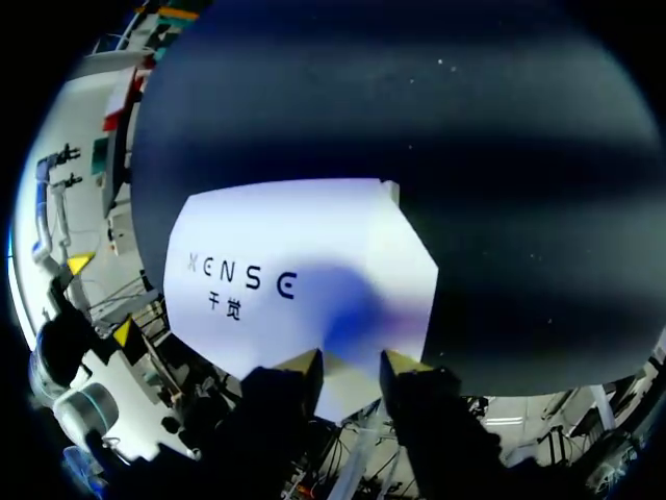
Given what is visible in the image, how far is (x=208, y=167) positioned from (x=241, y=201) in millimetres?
123

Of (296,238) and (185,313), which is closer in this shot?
(296,238)

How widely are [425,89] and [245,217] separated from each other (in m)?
0.16

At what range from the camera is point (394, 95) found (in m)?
0.12

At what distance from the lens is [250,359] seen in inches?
5.98

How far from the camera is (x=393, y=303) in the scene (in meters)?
0.12

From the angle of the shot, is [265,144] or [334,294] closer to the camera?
[334,294]

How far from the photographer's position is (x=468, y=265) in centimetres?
13.9

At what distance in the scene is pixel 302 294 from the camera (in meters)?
0.13

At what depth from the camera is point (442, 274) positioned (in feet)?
0.49

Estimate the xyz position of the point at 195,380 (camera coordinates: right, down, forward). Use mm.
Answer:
(-1879, 1390, 1917)

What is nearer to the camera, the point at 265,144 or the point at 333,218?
the point at 333,218

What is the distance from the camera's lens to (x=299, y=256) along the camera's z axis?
5.21 inches

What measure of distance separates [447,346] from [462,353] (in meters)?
0.02

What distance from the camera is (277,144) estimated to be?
16.3 cm

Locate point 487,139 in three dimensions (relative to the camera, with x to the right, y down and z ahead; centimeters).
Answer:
(9.4, -8.6, 10.5)

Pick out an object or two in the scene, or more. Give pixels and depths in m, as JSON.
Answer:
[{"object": "lid", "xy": [292, 282], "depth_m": 0.135}]

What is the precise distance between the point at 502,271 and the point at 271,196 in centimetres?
17.4
